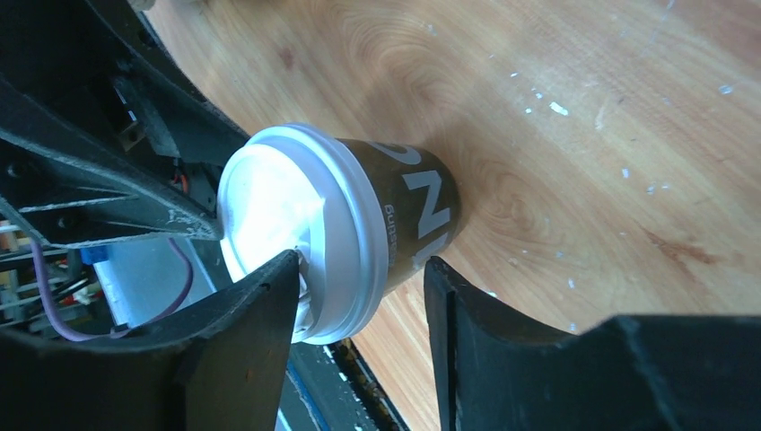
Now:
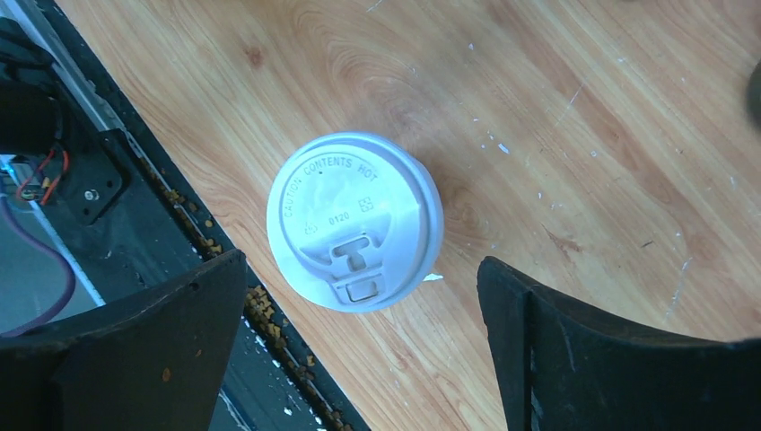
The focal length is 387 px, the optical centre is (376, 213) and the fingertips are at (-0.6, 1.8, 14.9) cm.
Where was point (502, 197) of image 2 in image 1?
[565, 181]
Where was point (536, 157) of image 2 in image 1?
[612, 113]
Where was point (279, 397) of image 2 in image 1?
[350, 412]
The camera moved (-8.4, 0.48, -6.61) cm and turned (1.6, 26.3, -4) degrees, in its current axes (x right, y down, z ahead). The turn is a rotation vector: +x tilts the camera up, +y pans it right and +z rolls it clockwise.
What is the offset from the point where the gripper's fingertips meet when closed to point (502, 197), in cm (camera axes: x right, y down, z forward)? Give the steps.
In image 1: (565, 181)
Lens distortion: small
Without the rotation = (565, 181) rotated by (-1.6, -26.3, 4) degrees = (375, 201)
Disparity in x = 375 - 502 = -127 px
Pixels from centre = 375 - 376 = -1 px
Depth = (focal length * move right - pixels from centre * move ahead) / disparity = (387 * (-8.4) - (-1) * (-6.61)) / (-127) = (-3250.8 - 6.61) / (-127) = -3257.41 / (-127) = 25.6 cm
Right of the camera = (x - centre x) * depth / focal length = (502 - 376) * 25.6 / 387 = 8.3 cm
Down from the camera = (y - centre y) * depth / focal length = (197 - 213) * 25.6 / 387 = -1.1 cm
Offset = (right, down, depth) - fingertips = (8.3, -1.1, 25.6) - (-0.6, 1.8, 14.9) = (8.9, -2.9, 10.7) cm
Between the fingers? no
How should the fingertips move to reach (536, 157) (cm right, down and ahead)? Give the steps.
In image 1: (612, 113)
Lens distortion: small
Without the rotation = (612, 113) rotated by (-1.6, -26.3, 4) degrees = (415, 147)
Disparity in x = 415 - 536 = -121 px
Pixels from centre = 415 - 376 = 39 px
Depth = (focal length * move right - pixels from centre * move ahead) / disparity = (387 * (-8.4) - 39 * (-6.61)) / (-121) = (-3250.8 - (-257.79)) / (-121) = -2993.01 / (-121) = 24.7 cm
Right of the camera = (x - centre x) * depth / focal length = (536 - 376) * 24.7 / 387 = 10.2 cm
Down from the camera = (y - centre y) * depth / focal length = (157 - 213) * 24.7 / 387 = -3.6 cm
Offset = (right, down, depth) - fingertips = (10.2, -3.6, 24.7) - (-0.6, 1.8, 14.9) = (10.8, -5.4, 9.8) cm
Between the fingers? no
